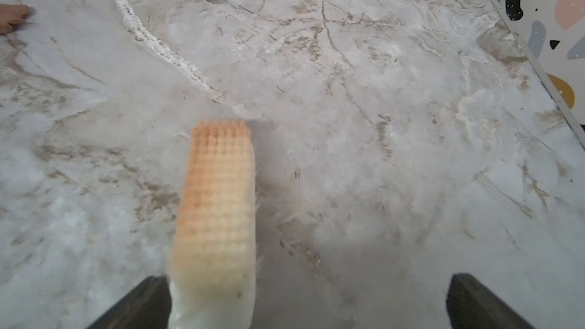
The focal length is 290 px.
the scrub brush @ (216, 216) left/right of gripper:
left
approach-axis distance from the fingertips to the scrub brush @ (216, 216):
1.3 in
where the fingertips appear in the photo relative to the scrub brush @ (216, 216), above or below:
below
